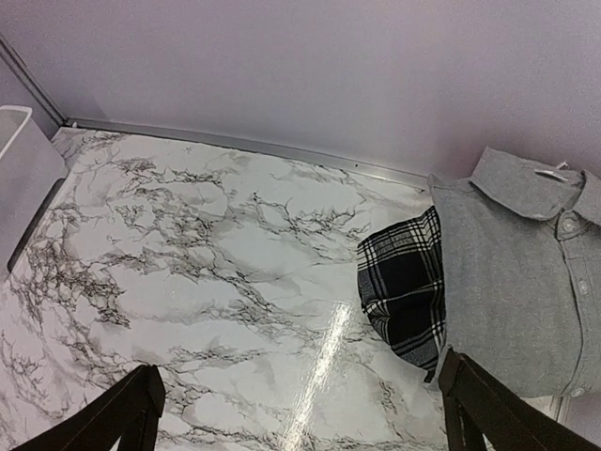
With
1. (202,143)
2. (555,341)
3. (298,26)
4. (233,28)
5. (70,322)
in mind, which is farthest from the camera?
(202,143)

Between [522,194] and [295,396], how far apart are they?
1.023 ft

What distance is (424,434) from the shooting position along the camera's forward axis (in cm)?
28.1

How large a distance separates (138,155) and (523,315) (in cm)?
62.2

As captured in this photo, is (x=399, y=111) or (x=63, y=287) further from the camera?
(x=63, y=287)

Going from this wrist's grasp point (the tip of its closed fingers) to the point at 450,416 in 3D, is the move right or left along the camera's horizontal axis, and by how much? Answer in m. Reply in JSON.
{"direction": "right", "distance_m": 0.050}

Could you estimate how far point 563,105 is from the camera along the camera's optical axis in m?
0.24

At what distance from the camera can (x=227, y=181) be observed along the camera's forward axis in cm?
48.7

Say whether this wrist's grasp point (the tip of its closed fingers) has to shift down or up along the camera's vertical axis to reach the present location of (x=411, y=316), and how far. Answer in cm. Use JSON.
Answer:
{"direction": "down", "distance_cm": 3.0}

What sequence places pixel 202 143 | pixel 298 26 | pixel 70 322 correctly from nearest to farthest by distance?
pixel 298 26 < pixel 70 322 < pixel 202 143

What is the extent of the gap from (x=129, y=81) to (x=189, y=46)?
0.19 meters

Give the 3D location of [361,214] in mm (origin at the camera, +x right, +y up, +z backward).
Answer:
(90, 11, -422)

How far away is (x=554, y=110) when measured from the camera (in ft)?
0.83

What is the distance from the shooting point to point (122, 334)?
0.39 metres

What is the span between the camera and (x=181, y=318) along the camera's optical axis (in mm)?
392

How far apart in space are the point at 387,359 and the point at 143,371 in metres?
0.31

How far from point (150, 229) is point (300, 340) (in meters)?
0.28

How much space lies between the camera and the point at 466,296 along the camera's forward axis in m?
0.21

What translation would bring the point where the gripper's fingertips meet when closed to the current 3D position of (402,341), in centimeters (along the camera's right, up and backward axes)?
(9.5, -5.2, -16.7)

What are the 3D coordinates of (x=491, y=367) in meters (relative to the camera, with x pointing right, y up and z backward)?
(0.138, -0.100, -0.180)

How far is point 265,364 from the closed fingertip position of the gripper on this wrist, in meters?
0.28

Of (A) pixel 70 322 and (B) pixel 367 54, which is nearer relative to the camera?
(B) pixel 367 54

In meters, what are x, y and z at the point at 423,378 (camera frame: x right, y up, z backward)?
(0.145, -0.173, -0.313)

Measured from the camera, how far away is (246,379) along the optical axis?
13.56 inches

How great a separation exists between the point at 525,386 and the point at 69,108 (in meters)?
0.99

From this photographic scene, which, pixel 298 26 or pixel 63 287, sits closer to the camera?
pixel 298 26

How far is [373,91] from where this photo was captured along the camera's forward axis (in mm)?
349
